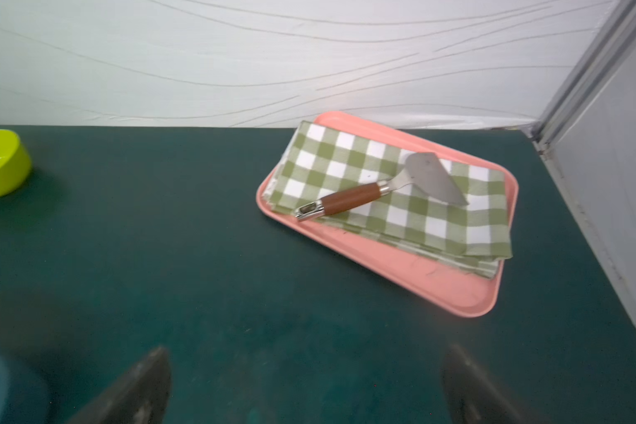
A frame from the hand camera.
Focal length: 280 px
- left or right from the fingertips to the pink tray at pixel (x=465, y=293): right
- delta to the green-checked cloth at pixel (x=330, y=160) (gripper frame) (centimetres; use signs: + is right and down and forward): 3.8, 4.5, 35.2
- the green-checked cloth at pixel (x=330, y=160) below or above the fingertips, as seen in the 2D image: above
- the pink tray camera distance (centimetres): 30.9
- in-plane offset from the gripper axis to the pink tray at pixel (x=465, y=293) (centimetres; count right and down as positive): 17.6, 13.1
